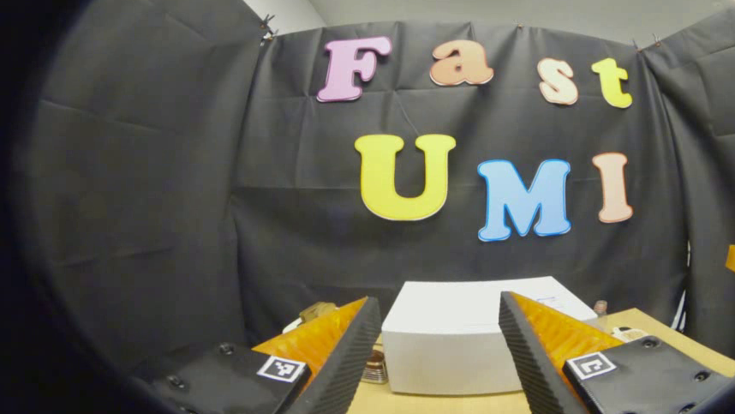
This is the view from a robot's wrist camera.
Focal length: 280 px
Along the camera's viewing axis, the microwave @ column 449, row 342 is 44.4 centimetres out.
The actual distance between the microwave @ column 449, row 342 and the point at column 471, row 93 is close to 95.3 centimetres.
The camera sees the point at column 594, row 168 at a depth of 77.8 centimetres.
